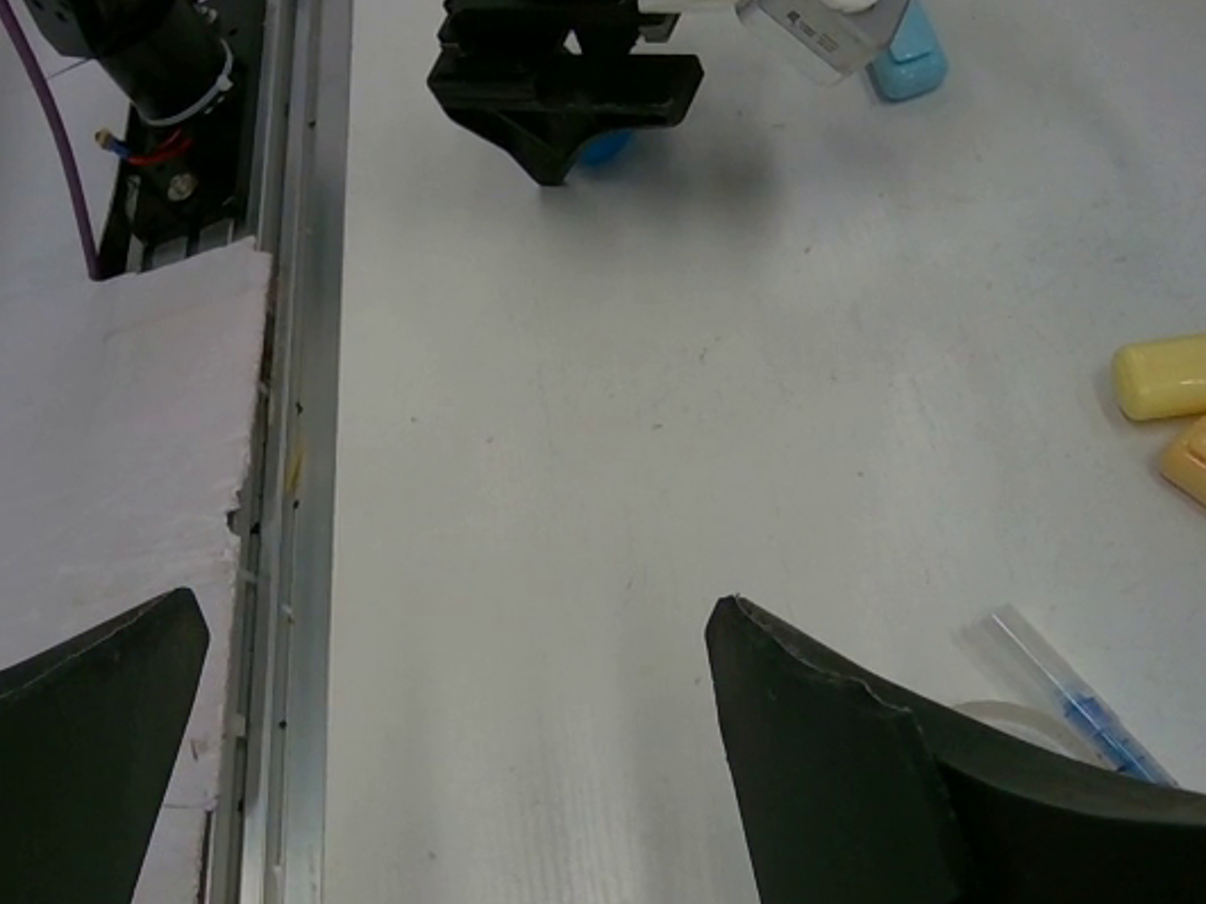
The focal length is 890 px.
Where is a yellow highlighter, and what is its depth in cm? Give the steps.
Location: (1163, 380)
Opposite edges: (1163, 342), (1172, 414)
Size in the image = √((1172 − 1163)² + (414 − 342)²) = 73 px
Physical size ≈ 2.2 cm
Depth = focal length × physical size ÷ size in the image = 890 × 2.2 ÷ 73 = 26.8 cm
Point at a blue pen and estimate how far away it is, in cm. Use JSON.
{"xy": [1068, 693], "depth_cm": 24.1}
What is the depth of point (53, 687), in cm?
10.1
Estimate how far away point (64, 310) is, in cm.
49.9
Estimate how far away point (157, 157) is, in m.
0.508
